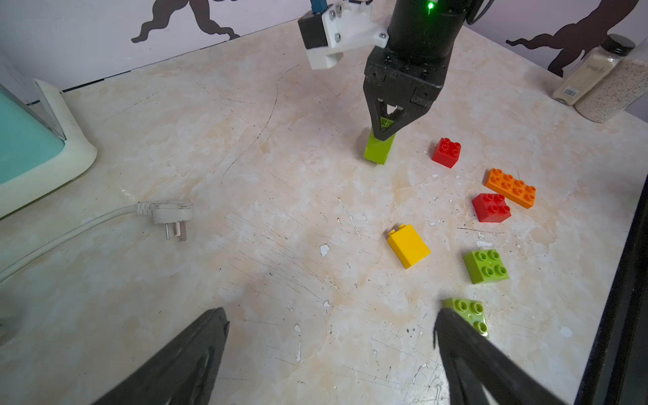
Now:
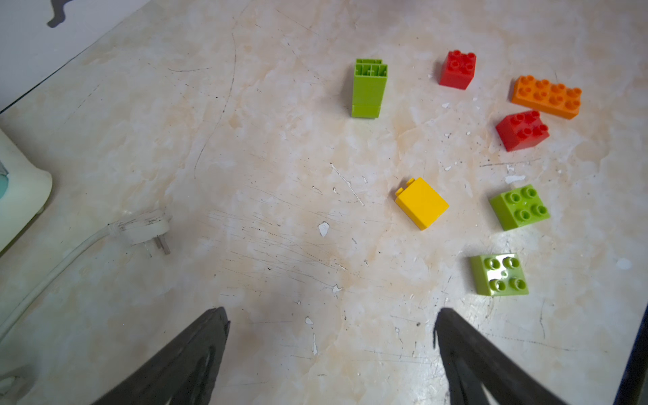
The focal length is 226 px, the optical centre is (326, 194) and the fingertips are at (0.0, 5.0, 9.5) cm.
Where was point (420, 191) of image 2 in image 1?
[409, 234]
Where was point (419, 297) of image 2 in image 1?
[397, 326]
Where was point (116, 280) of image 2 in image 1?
[126, 254]
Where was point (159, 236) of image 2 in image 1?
[182, 222]
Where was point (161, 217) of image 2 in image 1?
[190, 206]
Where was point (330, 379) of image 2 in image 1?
[308, 388]
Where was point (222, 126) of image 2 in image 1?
[254, 148]
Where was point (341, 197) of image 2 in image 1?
[343, 227]
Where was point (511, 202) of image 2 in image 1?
[479, 259]
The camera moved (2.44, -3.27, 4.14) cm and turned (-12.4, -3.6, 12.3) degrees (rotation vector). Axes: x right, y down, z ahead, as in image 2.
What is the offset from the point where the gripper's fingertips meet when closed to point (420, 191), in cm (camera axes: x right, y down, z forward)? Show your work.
In image 1: (409, 234)
Lens distortion: small, but non-square pixels can throw off triangulation
Estimated depth ≈ 22.2 cm
Right of the camera = (x − centre x) × depth ÷ focal length = (420 − 326) × 22.2 ÷ 226 = 9.2 cm
Down from the camera = (y − centre y) × depth ÷ focal length = (191 − 194) × 22.2 ÷ 226 = -0.3 cm
Offset = (right, down, depth) − fingertips = (9.2, -0.3, 22.2) − (0.0, 5.0, 9.5) = (9.2, -5.3, 12.7) cm
Between the fingers? no
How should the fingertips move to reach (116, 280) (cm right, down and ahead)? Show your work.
In image 1: (126, 254)
Lens distortion: small
Without the rotation = (126, 254) rotated by (12.4, 3.6, -12.3) degrees = (169, 238)
Disparity in x = 169 − 116 = 53 px
Pixels from centre = 169 − 326 = -157 px
Depth = (focal length × move right − pixels from centre × move ahead) ÷ disparity = (226 × 2.44 − (-157) × 4.14) ÷ 53 = (551.44 − (-649.98)) ÷ 53 = 1201.42 ÷ 53 = 22.7 cm
Right of the camera ≈ -21.2 cm
Down from the camera ≈ 8.1 cm
Offset = (right, down, depth) − fingertips = (-21.2, 8.1, 22.7) − (0.0, 5.0, 9.5) = (-21.2, 3.1, 13.2) cm
Between the fingers? no
